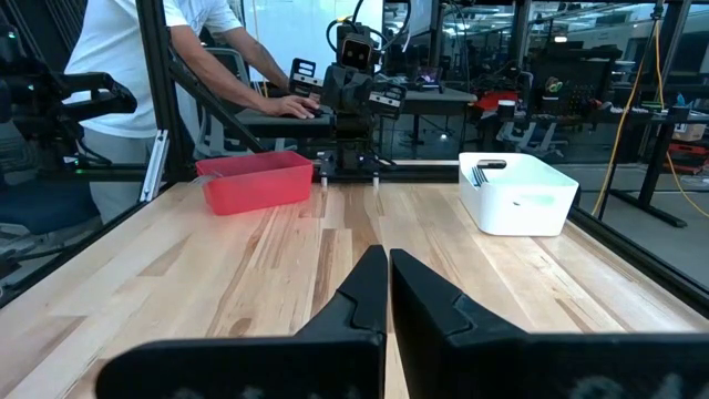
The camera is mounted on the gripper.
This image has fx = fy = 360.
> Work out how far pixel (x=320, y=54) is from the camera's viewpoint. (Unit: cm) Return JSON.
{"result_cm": 293.1}
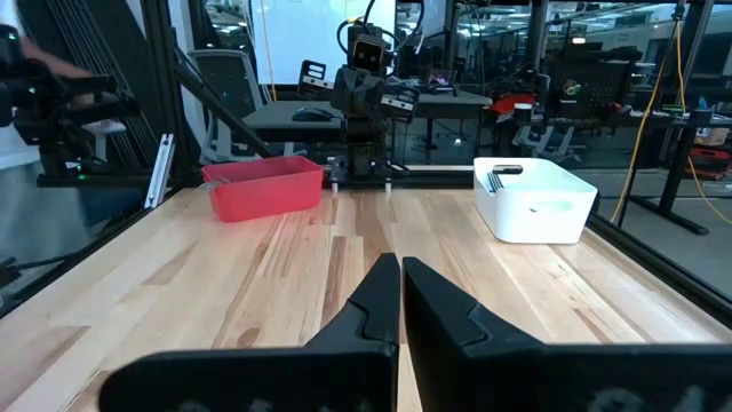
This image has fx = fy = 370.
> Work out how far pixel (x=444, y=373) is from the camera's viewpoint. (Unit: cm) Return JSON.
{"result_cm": 6.7}
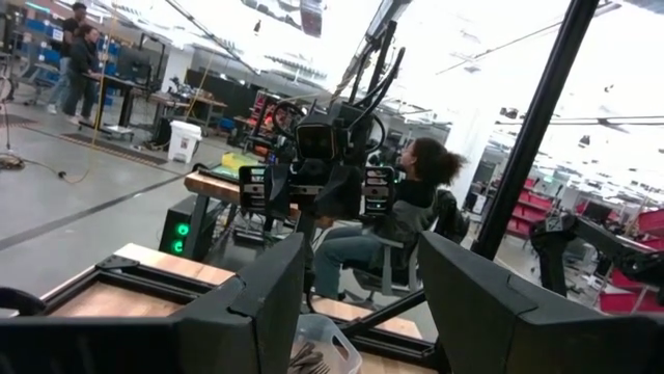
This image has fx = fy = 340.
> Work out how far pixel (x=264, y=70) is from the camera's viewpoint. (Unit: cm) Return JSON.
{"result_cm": 516.1}
